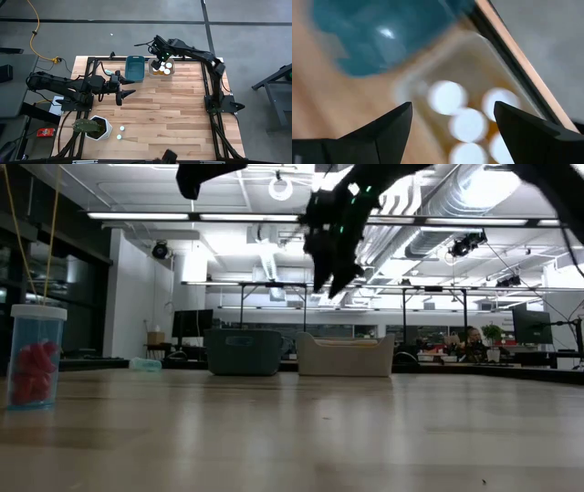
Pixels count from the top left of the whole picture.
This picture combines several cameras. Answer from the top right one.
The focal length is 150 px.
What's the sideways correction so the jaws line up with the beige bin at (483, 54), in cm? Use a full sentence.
For the fingers to line up with the beige bin at (483, 54), the hand should shift 6.4 centimeters right.
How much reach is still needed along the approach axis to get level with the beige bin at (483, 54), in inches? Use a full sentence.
The forward offset of the beige bin at (483, 54) from the gripper's fingertips along the gripper's pointing direction is 6.4 inches.
